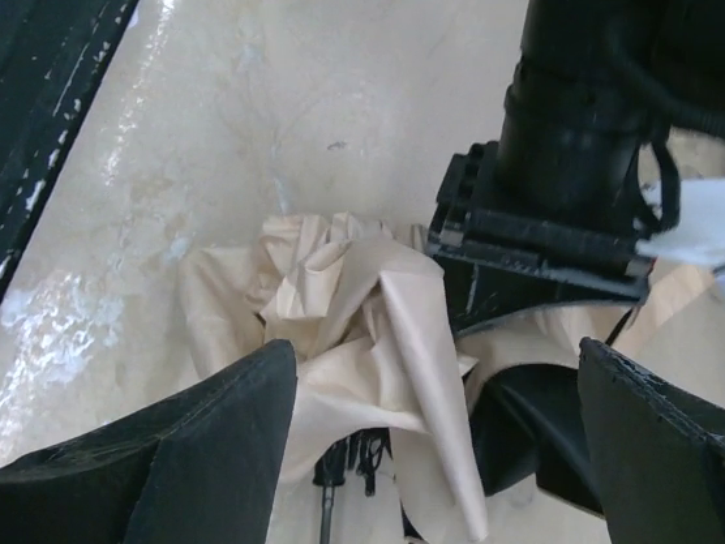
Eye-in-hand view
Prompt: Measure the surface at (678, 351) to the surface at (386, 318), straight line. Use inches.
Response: That's roughly 11.8 in.

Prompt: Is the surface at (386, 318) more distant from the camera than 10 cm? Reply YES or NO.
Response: YES

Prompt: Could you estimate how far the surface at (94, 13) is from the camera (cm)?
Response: It's roughly 35.9 cm from the lens.

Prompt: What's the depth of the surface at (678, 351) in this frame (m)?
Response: It's 0.417 m away.

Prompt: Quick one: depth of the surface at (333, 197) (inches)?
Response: 14.9 in or so.

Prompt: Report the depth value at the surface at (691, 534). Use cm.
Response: I'd say 7.5 cm.

